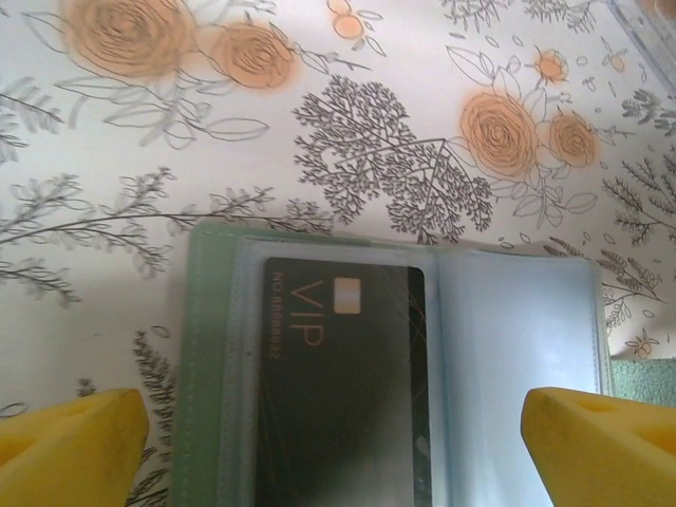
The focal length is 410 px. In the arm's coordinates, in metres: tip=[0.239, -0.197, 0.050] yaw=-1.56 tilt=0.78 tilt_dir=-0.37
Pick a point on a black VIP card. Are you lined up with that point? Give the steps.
Black VIP card: pixel (343, 438)
Going straight down, the gripper lands at: (316, 397)
Gap right in the picture ≈ 0.008 m
Gap up in the picture ≈ -0.011 m
Picture right, in the arm's axes = (cos(yaw), sin(yaw)) = (cos(-1.56), sin(-1.56)) = (0.011, -1.000)
Picture up, in the arm's axes = (-sin(yaw), cos(yaw)) = (1.000, 0.011)
Move = gap right × picture right + gap up × picture up = 0.008 × (0.011, -1.000) + (-0.011) × (1.000, 0.011) = (-0.011, -0.008) m
New position = tip + move = (0.239, -0.197) + (-0.011, -0.008) = (0.228, -0.205) m
Length of the move = √((-0.011)² + (-0.008)²) = 0.014 m
Lined up (within 0.02 m)? 0.014 < 0.02, so yes
